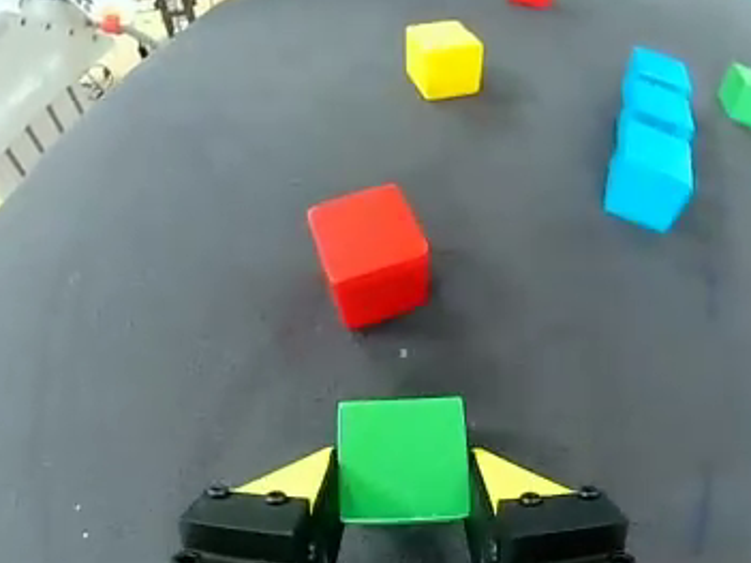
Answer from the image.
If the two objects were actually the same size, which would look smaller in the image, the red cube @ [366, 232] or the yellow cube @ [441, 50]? the yellow cube
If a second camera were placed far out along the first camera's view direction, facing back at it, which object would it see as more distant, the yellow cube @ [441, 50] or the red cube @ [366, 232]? the red cube
